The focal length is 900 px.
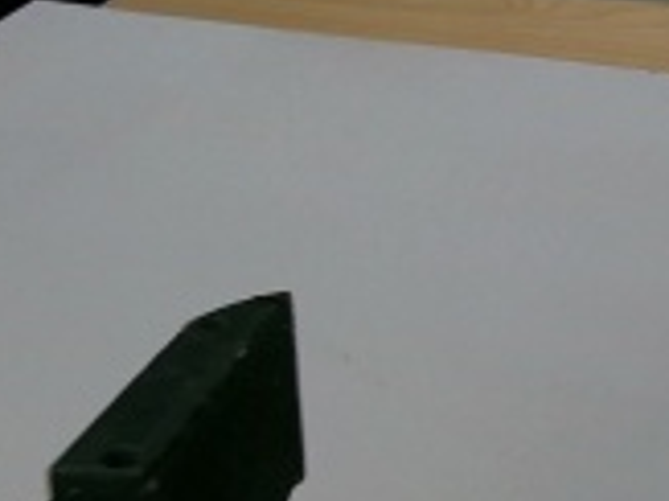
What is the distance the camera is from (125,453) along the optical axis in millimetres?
72

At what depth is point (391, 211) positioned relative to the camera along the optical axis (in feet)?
1.047

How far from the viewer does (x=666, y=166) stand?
29.2cm

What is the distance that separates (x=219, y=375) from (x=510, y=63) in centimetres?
31.8

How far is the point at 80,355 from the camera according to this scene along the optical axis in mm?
310

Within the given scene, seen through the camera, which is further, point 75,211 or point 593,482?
point 75,211

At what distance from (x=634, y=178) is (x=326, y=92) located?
0.157 m

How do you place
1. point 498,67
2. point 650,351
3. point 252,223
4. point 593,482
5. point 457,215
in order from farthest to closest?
point 498,67, point 252,223, point 457,215, point 650,351, point 593,482

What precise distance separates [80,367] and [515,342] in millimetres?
141

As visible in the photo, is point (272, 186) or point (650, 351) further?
point (272, 186)

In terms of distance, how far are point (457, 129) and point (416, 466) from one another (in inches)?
6.28

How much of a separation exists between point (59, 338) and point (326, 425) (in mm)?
114

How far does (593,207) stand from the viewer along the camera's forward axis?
28.8 centimetres

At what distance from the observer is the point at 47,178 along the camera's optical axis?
412 millimetres

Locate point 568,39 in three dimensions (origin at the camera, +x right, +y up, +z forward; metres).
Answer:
(0.111, 0.101, 0.416)

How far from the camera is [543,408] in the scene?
0.230 m

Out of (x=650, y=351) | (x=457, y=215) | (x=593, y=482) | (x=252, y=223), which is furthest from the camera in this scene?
(x=252, y=223)

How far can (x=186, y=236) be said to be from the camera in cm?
34.7

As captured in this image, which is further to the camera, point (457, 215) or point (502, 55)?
point (502, 55)

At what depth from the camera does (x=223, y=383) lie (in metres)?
0.083

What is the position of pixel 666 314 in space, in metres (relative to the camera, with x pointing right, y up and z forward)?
(0.095, -0.018, 0.242)

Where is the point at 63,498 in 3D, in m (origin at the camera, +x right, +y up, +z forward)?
(-0.019, -0.018, 0.070)

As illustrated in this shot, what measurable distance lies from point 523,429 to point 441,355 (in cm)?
3.9
